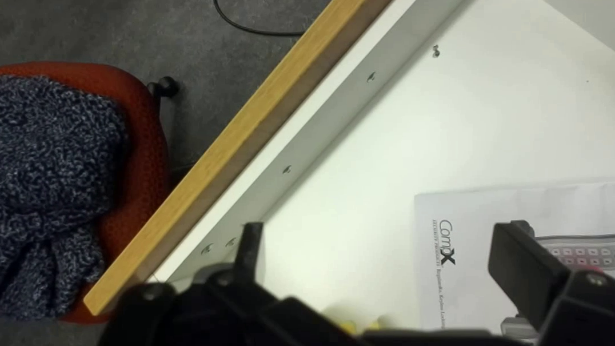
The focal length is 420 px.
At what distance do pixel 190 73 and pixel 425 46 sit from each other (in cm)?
103.2

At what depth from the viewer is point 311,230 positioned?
0.392 metres

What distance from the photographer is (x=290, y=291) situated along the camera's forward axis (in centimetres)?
39.9

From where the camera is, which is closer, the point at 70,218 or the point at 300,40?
the point at 300,40

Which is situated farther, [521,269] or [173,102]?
[173,102]

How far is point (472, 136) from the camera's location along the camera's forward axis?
347mm

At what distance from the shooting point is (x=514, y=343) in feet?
0.312

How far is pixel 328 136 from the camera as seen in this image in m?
0.365

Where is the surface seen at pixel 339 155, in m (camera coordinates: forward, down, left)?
(0.385, -0.016, -0.029)

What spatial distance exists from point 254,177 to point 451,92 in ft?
0.586

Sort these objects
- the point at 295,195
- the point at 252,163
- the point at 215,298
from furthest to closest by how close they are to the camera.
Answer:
the point at 295,195, the point at 252,163, the point at 215,298

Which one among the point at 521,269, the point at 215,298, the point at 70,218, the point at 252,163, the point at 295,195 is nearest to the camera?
the point at 215,298

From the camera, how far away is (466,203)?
346 mm

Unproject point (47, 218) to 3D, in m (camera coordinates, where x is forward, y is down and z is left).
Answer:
(0.696, 0.078, 0.440)

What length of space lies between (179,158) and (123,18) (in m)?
0.494

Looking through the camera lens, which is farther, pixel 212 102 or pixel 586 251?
pixel 212 102

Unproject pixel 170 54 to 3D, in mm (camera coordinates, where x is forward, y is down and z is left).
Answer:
(1287, -366, 422)

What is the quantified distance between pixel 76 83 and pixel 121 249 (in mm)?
314

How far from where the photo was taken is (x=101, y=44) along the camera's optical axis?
53.58 inches

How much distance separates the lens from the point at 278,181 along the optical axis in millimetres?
359

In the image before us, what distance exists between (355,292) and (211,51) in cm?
103.9

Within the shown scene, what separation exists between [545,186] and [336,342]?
30.1cm

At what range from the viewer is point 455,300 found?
345 mm
